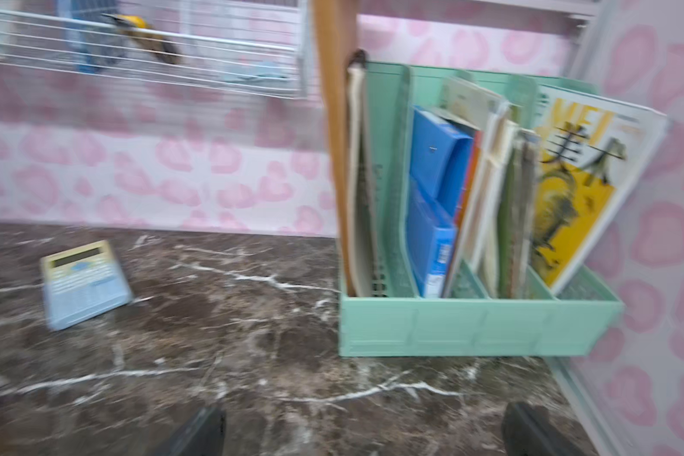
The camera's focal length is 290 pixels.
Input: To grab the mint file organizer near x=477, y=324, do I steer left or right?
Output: Right
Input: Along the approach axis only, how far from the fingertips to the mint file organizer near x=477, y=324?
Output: Around 20.7 cm
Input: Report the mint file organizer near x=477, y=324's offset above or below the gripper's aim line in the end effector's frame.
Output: 12.8 cm down
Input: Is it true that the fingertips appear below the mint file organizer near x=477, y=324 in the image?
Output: Yes
